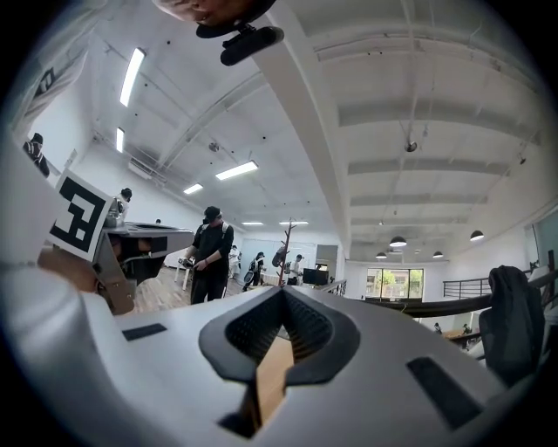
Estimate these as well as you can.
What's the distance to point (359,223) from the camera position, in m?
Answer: Point (359,223) sits about 5.412 meters away.
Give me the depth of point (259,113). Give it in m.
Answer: 2.138 meters or so.
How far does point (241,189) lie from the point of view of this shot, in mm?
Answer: Its depth is about 5228 millimeters.
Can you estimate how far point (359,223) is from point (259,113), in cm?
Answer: Around 558.1 centimeters.
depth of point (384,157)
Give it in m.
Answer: 2.515 meters from the camera.
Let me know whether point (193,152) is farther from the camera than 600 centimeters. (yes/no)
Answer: no
